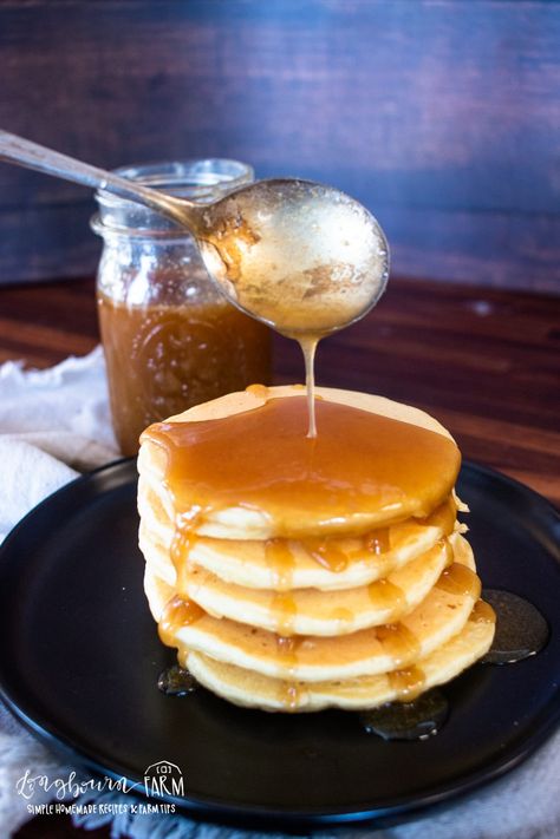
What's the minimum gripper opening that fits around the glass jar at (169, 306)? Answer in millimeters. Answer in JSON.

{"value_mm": 73}

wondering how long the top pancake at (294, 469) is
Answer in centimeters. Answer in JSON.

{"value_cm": 10.4}

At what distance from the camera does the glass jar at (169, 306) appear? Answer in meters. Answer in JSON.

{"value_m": 0.620}

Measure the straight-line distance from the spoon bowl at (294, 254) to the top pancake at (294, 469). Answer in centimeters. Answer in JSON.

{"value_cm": 9.7}

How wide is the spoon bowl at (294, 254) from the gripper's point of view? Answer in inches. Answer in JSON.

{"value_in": 2.1}

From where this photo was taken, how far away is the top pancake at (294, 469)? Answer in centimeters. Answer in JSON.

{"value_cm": 46.9}

